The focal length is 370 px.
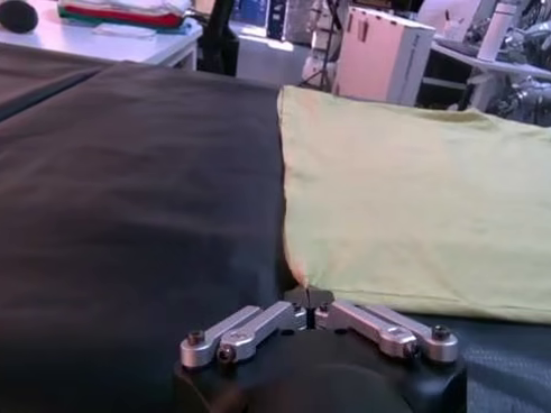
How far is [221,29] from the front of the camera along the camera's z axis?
182.6cm

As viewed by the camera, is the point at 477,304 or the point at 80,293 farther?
the point at 477,304

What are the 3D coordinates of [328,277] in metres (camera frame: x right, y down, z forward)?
(0.036, 0.049, 0.252)

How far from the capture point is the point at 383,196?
14.34 inches

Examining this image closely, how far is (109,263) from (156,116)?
0.268 meters

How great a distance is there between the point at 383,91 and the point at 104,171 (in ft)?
3.835

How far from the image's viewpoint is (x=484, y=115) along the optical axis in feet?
2.058

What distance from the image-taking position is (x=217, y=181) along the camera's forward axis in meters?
0.347

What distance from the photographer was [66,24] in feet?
2.757

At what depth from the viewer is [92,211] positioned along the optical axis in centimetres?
28.1

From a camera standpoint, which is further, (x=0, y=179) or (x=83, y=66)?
(x=83, y=66)

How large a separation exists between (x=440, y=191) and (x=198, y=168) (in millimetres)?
256

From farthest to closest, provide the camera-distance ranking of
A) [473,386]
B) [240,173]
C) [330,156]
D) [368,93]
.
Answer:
[368,93], [330,156], [240,173], [473,386]

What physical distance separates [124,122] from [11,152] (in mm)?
120

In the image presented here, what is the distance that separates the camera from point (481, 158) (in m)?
0.494

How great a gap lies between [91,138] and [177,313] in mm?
253

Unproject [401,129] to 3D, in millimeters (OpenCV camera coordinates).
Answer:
(189, -115, 546)

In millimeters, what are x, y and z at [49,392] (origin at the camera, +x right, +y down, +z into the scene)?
(-99, 81, 165)

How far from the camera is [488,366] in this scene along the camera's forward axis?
20.3 centimetres

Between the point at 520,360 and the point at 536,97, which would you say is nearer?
the point at 520,360

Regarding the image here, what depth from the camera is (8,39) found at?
2.222ft

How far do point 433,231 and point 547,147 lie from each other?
1.327 feet

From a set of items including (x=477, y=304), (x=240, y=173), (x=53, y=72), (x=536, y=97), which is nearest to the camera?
(x=477, y=304)
